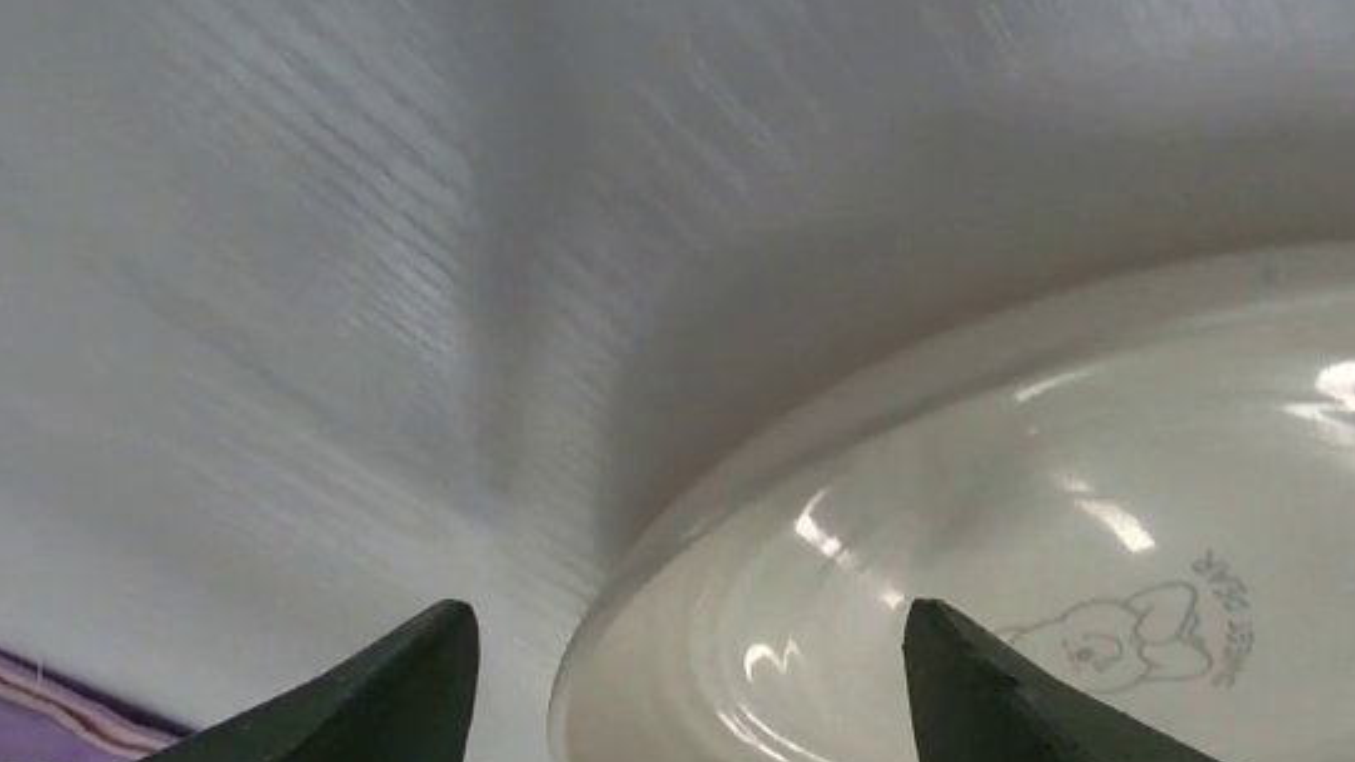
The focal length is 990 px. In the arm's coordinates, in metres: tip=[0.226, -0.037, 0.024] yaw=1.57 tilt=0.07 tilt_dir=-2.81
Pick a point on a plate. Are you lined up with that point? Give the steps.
Plate: pixel (1218, 480)
Where the gripper would land: (691, 560)
Gap right in the picture ≈ 0.079 m
Gap up in the picture ≈ 0.017 m
Picture right, in the arm's axes = (cos(yaw), sin(yaw)) = (cos(1.57), sin(1.57)) = (0.001, 1.000)
Picture up, in the arm's axes = (-sin(yaw), cos(yaw)) = (-1.000, 0.001)
Move = gap right × picture right + gap up × picture up = 0.079 × (0.001, 1.000) + 0.017 × (-1.000, 0.001) = (-0.017, 0.079) m
Goal = tip + move = (0.226, -0.037) + (-0.017, 0.079) = (0.209, 0.042) m
Length of the move = √((-0.017)² + 0.079²) = 0.081 m
Lined up (within 0.02 m)? 0.081 ≥ 0.02, so no
